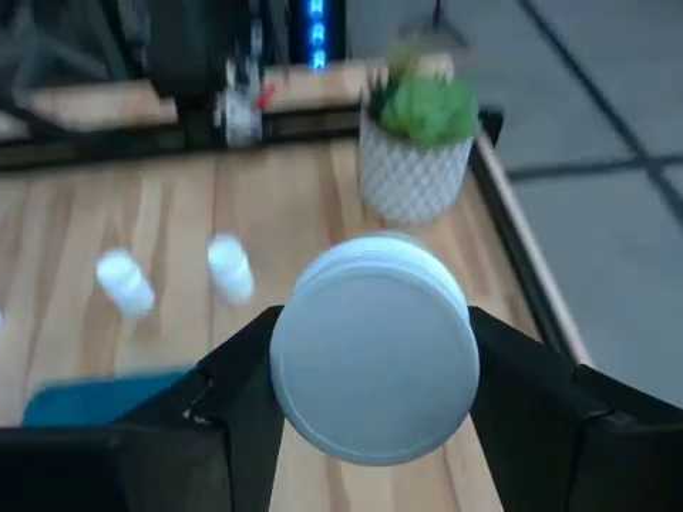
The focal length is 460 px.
Is the surface at [668, 297] out past 250 centimetres from the camera? Yes or no? no
How far from the camera would you say the surface at [535, 361] is? Answer in centimetres. 7.7 centimetres
What's the range from the camera to the surface at [646, 167]? Answer in centimetres. 186.7 centimetres
Of the surface at [373, 411] and the surface at [113, 196], which lies nearer to the camera? the surface at [373, 411]
How much is the distance from the surface at [373, 411] to the surface at [458, 53]? Answer in centimetres. 260.5 centimetres
